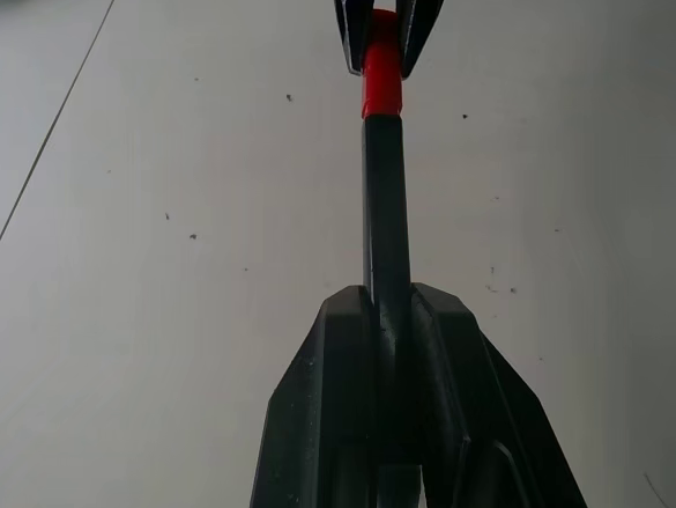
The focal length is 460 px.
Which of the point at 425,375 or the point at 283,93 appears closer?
the point at 425,375

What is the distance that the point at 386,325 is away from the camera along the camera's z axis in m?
0.085

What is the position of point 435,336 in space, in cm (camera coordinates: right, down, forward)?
(1.5, 1.3, 7.1)

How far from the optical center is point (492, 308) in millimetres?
163

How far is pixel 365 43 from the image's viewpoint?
118 millimetres

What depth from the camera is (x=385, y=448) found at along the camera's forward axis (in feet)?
0.248

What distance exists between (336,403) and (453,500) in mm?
22

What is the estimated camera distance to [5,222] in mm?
249

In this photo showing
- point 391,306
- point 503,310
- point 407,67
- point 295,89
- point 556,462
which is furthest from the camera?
point 295,89

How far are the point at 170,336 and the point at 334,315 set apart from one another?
13.9 cm

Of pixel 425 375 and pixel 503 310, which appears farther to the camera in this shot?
pixel 503 310

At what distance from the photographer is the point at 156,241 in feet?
0.717

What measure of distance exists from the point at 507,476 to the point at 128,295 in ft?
0.629

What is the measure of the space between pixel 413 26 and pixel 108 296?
0.580ft

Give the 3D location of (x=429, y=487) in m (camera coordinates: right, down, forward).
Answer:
(0.014, 0.037, 0.071)

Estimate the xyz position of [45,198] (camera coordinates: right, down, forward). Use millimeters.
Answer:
(-166, -31, 258)

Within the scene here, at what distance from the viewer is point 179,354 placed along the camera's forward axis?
0.187m

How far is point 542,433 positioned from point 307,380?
0.034 metres

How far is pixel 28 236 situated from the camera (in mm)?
247

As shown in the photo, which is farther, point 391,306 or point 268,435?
point 391,306

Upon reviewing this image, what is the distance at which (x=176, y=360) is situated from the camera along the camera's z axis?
0.610 ft

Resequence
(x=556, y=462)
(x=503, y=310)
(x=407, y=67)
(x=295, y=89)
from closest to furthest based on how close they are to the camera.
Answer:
(x=556, y=462) → (x=407, y=67) → (x=503, y=310) → (x=295, y=89)

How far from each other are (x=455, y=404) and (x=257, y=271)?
0.468 ft
